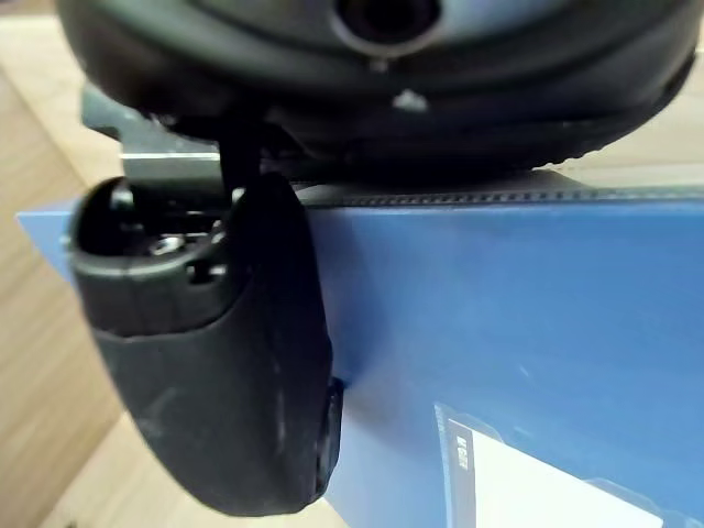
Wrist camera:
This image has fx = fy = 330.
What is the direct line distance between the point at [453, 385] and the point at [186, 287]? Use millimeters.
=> 62 millimeters
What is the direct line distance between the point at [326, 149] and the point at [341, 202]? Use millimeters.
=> 12 millimeters
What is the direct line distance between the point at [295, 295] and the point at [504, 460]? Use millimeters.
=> 66 millimeters
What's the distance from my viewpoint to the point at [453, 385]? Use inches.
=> 3.1 inches
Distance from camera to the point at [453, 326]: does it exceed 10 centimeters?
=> Nope
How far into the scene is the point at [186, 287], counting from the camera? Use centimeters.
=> 4.8 centimeters
